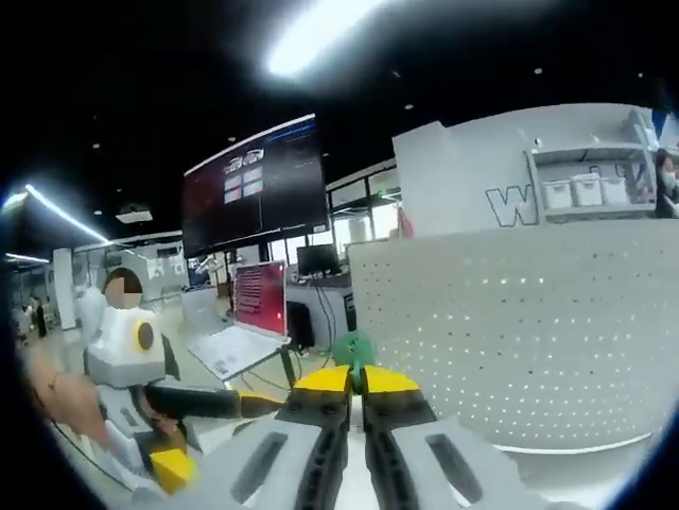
Prompt: Could you estimate how far the spot at pixel (x=386, y=88) is from the camera? Reply in plain English.
Response: 182 cm from the camera.

Prompt: Give me the depth of the pegboard at (x=520, y=329). Reply in plain English.
Response: Looks like 22 cm.

Prompt: What's the depth to the spot at pixel (x=183, y=338)? Reply in plain English.
Response: The depth is 260 cm.

Prompt: Which of the spot at pixel (x=436, y=237) or the spot at pixel (x=412, y=412) is the shorter distance from the camera? Reply in plain English.
Response: The spot at pixel (x=412, y=412) is in front.

Prompt: Is the spot at pixel (x=414, y=345) set back farther from the camera than the spot at pixel (x=402, y=230)? Write 1 for yes and 0 for no.
Response: 0

Prompt: how far away is the pegboard at (x=520, y=329) from the spot at pixel (x=183, y=338)
Reply in plain English.
Response: About 389 cm apart.

